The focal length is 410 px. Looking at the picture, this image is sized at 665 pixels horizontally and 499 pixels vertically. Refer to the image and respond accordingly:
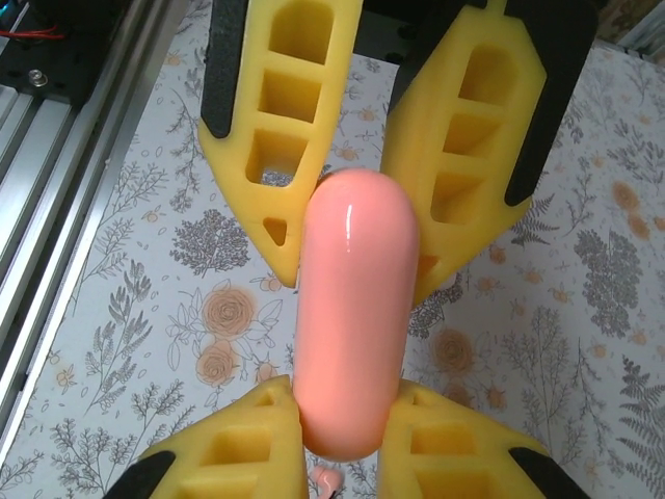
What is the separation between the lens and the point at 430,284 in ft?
0.289

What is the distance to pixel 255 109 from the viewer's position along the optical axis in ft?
0.248

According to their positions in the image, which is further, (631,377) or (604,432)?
(631,377)

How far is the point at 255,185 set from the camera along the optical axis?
80 millimetres

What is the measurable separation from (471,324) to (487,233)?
1.016ft

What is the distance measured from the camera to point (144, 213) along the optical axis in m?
0.331

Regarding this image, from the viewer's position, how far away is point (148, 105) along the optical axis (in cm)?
36.9

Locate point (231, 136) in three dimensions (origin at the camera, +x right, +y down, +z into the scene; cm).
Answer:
(-2.0, -2.1, 7.7)

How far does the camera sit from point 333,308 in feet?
0.235

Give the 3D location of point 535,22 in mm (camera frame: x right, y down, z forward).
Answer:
(37, -42, 74)

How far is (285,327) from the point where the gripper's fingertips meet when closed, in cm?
23.9

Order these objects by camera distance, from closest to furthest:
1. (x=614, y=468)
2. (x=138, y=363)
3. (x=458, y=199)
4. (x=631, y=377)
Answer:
(x=458, y=199)
(x=138, y=363)
(x=614, y=468)
(x=631, y=377)

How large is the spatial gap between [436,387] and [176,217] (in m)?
0.260

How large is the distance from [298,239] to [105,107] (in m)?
0.364

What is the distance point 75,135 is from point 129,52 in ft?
0.348

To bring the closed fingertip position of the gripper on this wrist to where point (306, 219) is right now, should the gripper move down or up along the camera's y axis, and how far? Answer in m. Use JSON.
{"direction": "up", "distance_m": 0.041}

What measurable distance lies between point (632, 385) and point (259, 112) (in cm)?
46.8

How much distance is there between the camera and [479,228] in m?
0.085

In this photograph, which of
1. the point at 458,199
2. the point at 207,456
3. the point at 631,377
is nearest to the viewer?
the point at 207,456

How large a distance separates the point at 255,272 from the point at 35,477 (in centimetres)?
19.2

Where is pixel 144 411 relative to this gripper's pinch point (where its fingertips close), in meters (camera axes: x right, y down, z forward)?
(-0.134, 0.077, 0.186)

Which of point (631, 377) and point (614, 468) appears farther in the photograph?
point (631, 377)

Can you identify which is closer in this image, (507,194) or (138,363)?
(507,194)

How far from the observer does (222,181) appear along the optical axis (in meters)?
0.080

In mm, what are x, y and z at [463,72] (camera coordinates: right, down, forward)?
(24, -33, 76)

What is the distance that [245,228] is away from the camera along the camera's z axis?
83 millimetres

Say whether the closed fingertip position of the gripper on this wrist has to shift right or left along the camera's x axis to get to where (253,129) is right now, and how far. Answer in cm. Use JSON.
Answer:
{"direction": "left", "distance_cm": 1.7}
